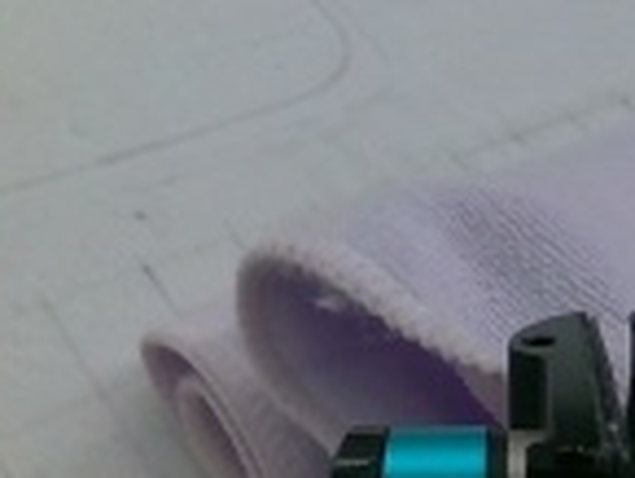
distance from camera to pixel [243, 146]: 8.9 inches
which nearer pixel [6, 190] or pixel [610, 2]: pixel [6, 190]
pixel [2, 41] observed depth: 9.6 inches
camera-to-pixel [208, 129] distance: 9.0 inches
